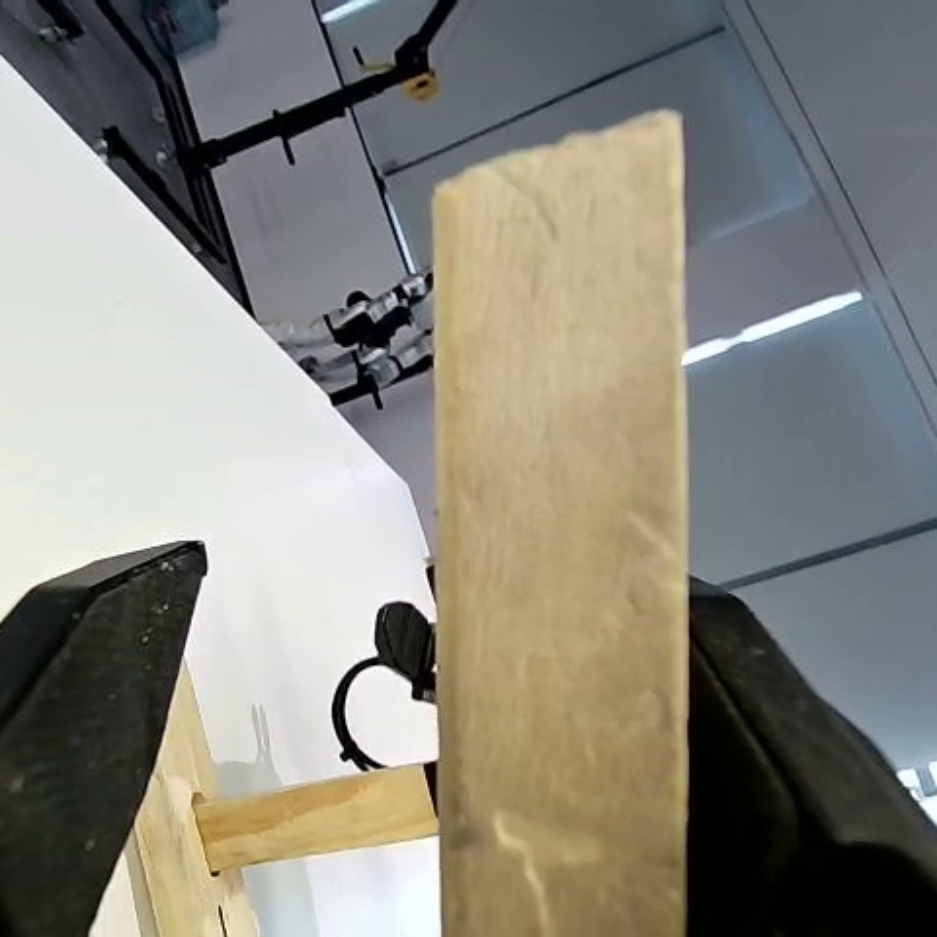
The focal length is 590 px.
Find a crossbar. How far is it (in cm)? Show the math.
Pixel: (313, 809)
Opposite edges: (310, 783), (320, 855)
Size in the image = √((320 - 310)² + (855 - 783)²) = 73 px
Actual size ≈ 2.9 cm
Distance = focal length · actual size / size in the image = 590 · 2.9 / 73 = 23.4 cm
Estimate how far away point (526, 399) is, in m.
0.060
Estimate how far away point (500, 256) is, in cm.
6.1
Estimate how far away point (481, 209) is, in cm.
6.2
